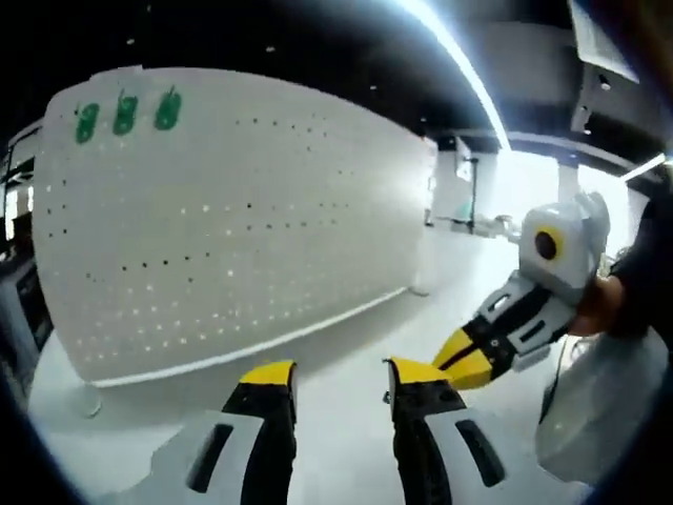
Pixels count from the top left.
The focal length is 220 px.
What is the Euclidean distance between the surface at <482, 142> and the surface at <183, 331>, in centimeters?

Approx. 578.0 cm

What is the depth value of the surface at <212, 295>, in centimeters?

Approx. 23.0 cm

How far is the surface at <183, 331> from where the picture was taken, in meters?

Approx. 0.210 m

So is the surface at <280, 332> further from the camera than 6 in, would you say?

Yes

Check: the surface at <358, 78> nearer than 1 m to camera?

No

